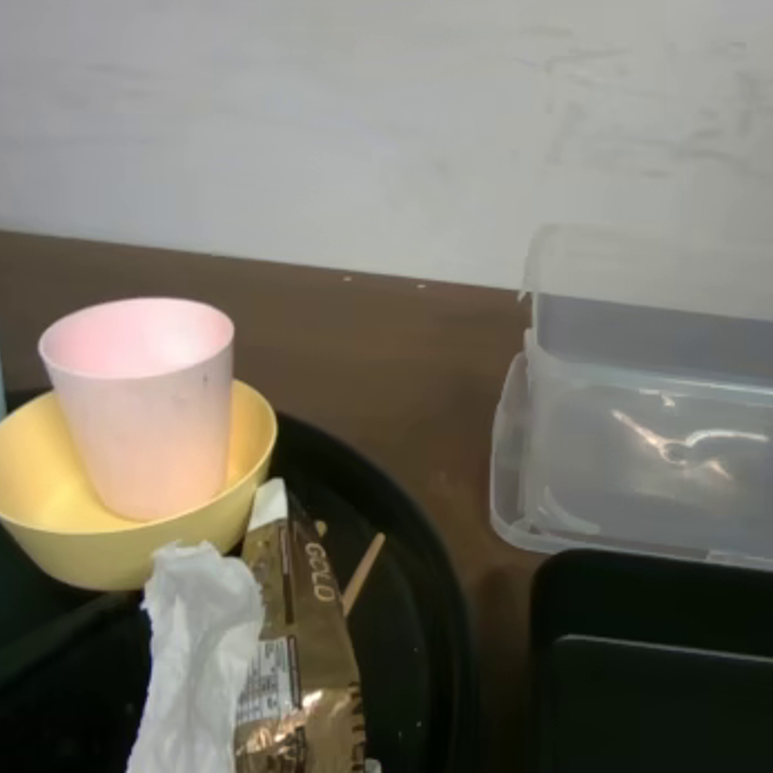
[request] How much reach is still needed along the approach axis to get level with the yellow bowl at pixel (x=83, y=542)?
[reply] Moving straight along its axis, the tool tip reaches the level of the yellow bowl at pixel (x=83, y=542) after 14.0 cm.
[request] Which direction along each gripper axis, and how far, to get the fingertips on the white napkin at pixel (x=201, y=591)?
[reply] Measured from the fingertips in the gripper's own frame, the white napkin at pixel (x=201, y=591) lies 8.9 cm to the left, 8.3 cm down and 10.1 cm forward.
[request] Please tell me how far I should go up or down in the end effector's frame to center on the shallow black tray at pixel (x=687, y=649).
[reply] The up/down move of the end effector in its own frame that lines it up with the shallow black tray at pixel (x=687, y=649) is 16.3 cm down.
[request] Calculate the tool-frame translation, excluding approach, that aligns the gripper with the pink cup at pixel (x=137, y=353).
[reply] The sideways and vertical offset from the gripper's axis to the pink cup at pixel (x=137, y=353) is 16.4 cm to the left and 6.0 cm down.
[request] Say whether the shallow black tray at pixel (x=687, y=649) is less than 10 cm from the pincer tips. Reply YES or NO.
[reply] NO.
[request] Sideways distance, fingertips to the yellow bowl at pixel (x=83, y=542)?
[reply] Compared with the fingertips, the yellow bowl at pixel (x=83, y=542) sits off to the side by 15.0 cm to the left.
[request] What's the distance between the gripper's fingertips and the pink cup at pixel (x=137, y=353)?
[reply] Distance from the claw tips to the pink cup at pixel (x=137, y=353) is estimated at 29.1 cm.
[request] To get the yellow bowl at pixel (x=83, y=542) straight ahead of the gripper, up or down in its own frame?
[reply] In gripper coordinates, pointing straight at the yellow bowl at pixel (x=83, y=542) requires the gripper to move down.
